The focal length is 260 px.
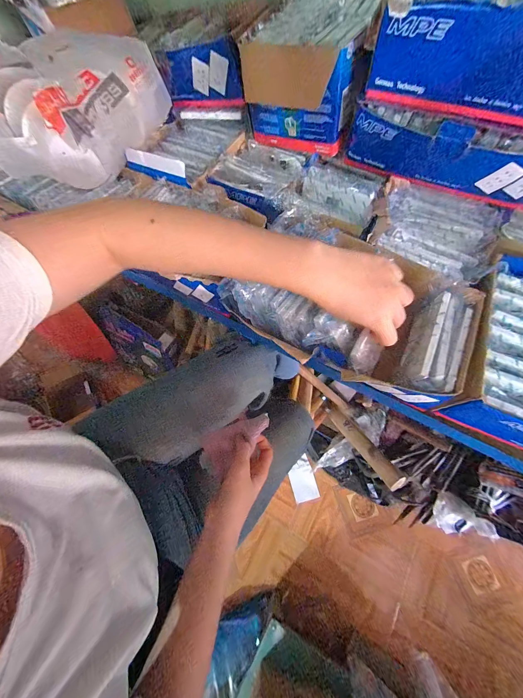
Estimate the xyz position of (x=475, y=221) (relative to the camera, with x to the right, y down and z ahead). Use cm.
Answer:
(31.1, -18.6, 37.9)

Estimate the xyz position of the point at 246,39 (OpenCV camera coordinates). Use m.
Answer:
(-0.021, -0.437, 0.367)

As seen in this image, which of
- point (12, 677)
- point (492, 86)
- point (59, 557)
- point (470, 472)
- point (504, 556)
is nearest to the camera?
point (12, 677)

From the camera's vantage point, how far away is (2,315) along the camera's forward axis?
0.632 feet

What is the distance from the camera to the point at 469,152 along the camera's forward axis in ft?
1.134

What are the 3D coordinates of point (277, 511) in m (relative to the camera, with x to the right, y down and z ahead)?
(0.057, 0.576, 0.926)

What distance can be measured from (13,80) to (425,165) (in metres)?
0.621

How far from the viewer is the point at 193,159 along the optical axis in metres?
0.467

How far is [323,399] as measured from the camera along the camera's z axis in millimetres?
791

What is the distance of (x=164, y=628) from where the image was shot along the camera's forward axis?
0.298m

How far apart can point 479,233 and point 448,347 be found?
0.197 metres

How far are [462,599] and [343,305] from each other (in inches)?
49.39

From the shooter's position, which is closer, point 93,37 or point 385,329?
point 385,329

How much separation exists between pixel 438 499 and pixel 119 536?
849 millimetres

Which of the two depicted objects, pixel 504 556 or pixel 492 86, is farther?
pixel 504 556

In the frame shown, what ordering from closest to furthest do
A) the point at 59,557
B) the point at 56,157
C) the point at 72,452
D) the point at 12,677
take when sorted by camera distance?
the point at 12,677, the point at 59,557, the point at 72,452, the point at 56,157

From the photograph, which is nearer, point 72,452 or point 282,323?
point 72,452

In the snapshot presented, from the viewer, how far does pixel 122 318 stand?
0.445 meters

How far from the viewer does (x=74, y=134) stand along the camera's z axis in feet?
1.197

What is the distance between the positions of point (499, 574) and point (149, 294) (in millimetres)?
1282

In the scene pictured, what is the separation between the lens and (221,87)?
0.435 metres

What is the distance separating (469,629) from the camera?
32.47 inches

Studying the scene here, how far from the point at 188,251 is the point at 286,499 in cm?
95.1
